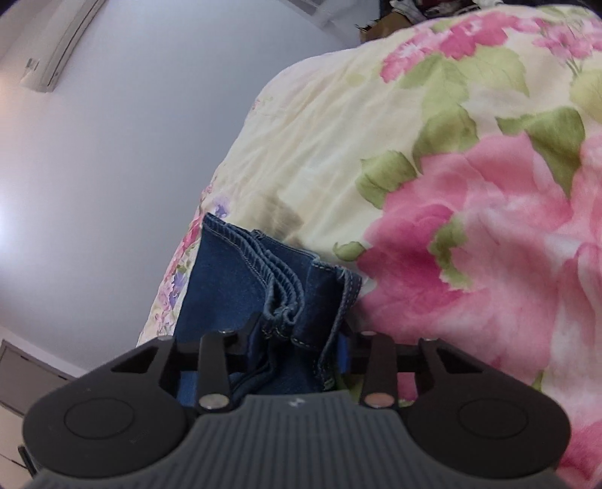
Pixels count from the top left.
I'm checking: the pale wall at (x=113, y=169) further than 60 centimeters from the camera?
yes
If I drew a straight line from the point at (x=329, y=122) to the point at (x=323, y=173), how long would it be?
6.5 centimeters
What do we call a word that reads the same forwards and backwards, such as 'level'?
It is called a palindrome.
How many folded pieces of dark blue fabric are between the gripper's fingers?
There is one folded piece of dark blue fabric.
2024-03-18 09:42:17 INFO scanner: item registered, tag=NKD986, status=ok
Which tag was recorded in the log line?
The tag NKD986
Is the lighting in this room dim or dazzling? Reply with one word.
Dim
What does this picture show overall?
A black gripper is positioned around a folded denim item on a floral-patterned bed, with a pale wall behind, in a tilted view.
Along the viewing direction, how far away is the point at (x=303, y=473)?
3.7 centimeters
